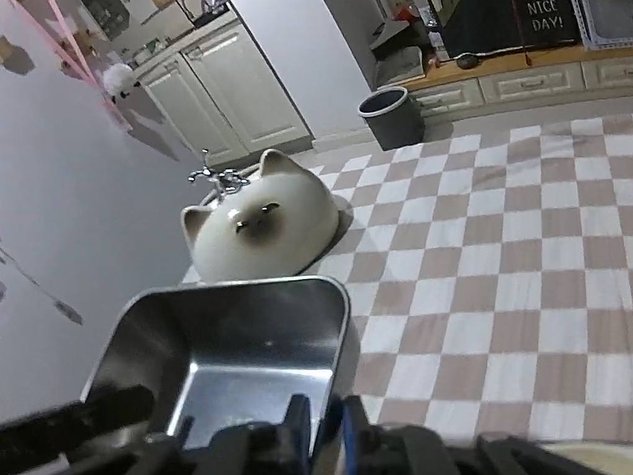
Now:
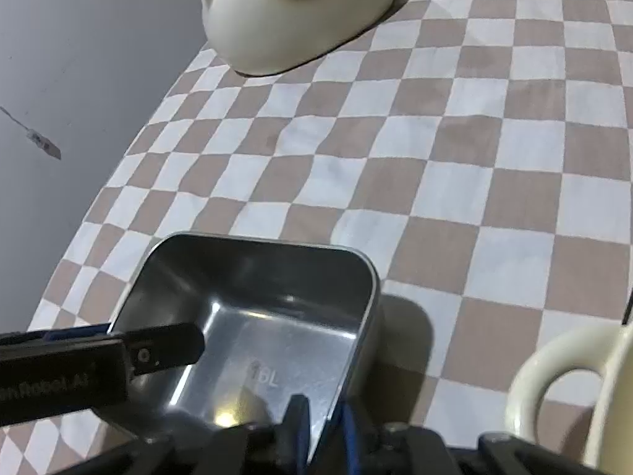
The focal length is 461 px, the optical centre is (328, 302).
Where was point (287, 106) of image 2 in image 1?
hidden
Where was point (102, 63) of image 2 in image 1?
[115, 237]
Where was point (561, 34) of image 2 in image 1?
[457, 262]
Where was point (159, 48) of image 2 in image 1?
[164, 221]
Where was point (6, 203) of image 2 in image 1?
[35, 361]
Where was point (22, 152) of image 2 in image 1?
[48, 317]
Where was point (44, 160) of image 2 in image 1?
[68, 325]
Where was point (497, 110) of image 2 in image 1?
[395, 346]
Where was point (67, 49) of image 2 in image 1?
[84, 225]
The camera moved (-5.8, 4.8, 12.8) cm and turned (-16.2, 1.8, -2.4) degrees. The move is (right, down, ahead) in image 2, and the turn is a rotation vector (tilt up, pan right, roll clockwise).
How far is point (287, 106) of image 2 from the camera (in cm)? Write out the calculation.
Match in image 1: hidden, so can't triangulate
Depth by eye ≈ 32.9 cm
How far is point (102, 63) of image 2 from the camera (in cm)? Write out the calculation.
Match in image 1: (115, 237)
Lens distortion: too large to triangulate
Depth by eye ≈ 77.8 cm
